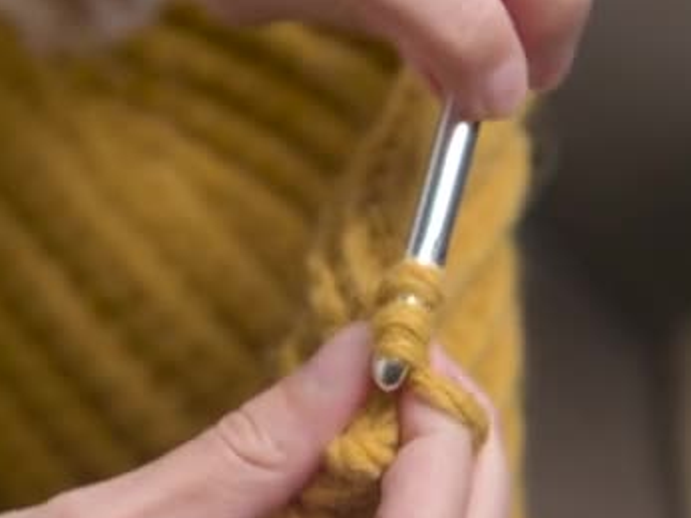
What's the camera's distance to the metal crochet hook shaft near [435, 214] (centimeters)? 45.8 cm.
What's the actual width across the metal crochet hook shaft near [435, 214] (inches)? 0.3 in.
